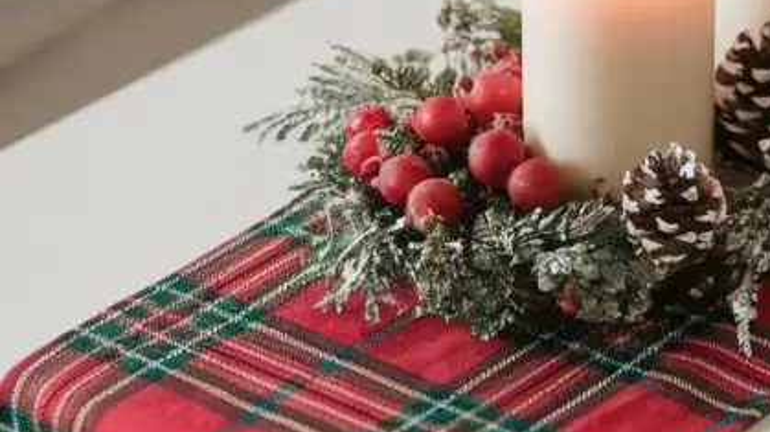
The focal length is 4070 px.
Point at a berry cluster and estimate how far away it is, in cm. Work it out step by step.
Pixel: (454, 149)
Opposite edges: (342, 160), (555, 164)
Apparent size = √((555 − 342)² + (164 − 160)²) = 213 px
Physical size ≈ 7.4 cm
Depth = focal length × physical size ÷ apparent size = 4070 × 7.4 ÷ 213 = 141.4 cm
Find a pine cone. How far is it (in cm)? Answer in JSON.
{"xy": [765, 90], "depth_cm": 142.3}
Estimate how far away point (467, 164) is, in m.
1.419
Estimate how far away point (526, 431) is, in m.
1.335
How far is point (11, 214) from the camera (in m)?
1.489
